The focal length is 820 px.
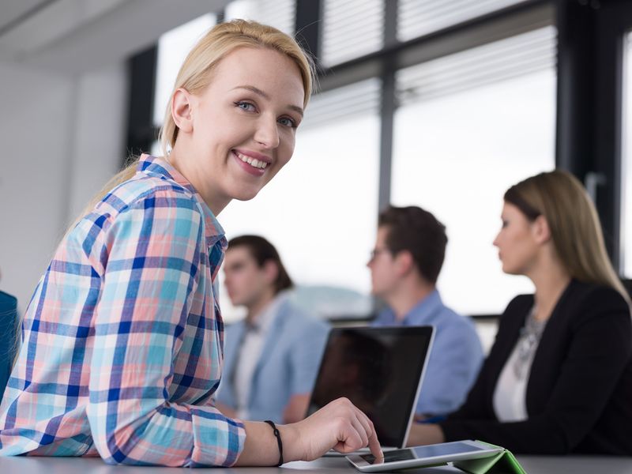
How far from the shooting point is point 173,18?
16.5 feet

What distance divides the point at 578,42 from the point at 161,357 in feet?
11.2

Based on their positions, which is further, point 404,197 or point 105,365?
point 404,197

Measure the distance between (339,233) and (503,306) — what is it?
1348 mm

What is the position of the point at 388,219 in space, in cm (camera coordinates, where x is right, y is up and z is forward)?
(29, 7, 324)

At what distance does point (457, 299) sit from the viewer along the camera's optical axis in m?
4.35

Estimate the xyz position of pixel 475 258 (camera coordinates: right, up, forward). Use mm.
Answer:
(838, -114, 4316)

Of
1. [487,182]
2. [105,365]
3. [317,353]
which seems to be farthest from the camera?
[487,182]

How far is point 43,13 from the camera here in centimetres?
520

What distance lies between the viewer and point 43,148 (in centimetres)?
650

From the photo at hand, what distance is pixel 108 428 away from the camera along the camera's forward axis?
1.05 m

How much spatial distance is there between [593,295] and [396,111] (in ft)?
9.68

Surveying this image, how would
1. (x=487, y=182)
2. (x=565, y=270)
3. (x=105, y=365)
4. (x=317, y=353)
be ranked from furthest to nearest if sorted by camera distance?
(x=487, y=182) > (x=317, y=353) > (x=565, y=270) > (x=105, y=365)

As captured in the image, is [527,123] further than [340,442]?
Yes

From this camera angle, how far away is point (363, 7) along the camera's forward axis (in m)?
5.04

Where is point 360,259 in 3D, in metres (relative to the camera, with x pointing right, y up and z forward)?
(0.28, -0.14, 5.07)

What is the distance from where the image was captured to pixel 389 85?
5016 millimetres

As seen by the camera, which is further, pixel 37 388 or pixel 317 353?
pixel 317 353

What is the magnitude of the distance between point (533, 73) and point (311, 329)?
5.72 feet

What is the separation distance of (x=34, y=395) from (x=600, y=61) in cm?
344

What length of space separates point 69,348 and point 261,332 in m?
2.66

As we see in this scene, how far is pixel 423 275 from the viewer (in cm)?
318

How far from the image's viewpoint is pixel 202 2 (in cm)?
468
